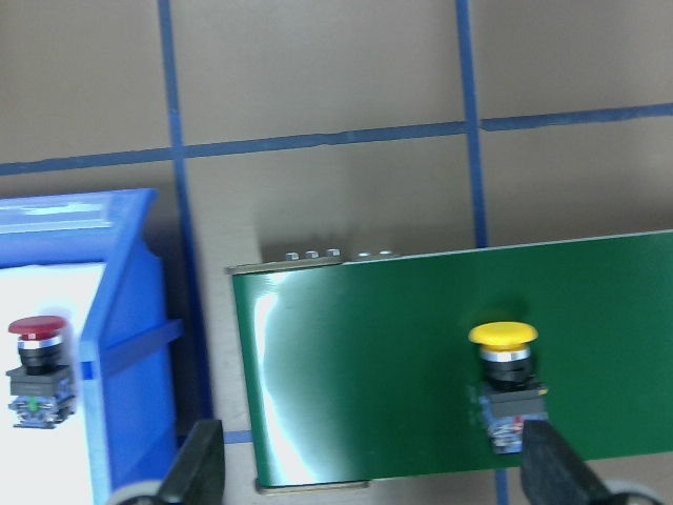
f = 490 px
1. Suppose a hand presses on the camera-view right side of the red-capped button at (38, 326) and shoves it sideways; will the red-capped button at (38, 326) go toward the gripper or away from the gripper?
away from the gripper
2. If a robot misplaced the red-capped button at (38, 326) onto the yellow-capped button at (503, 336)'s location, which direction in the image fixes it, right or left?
left
